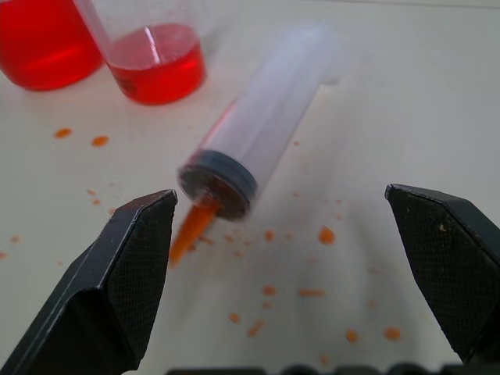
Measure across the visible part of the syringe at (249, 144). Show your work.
Physical size ≈ 3.9 cm
Endpoints: (218, 120), (276, 165)
Size in the image = √((276 - 218)² + (165 - 120)²) = 73 px
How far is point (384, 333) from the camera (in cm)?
10.6
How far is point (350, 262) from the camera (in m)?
0.125
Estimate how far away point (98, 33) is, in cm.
20.4
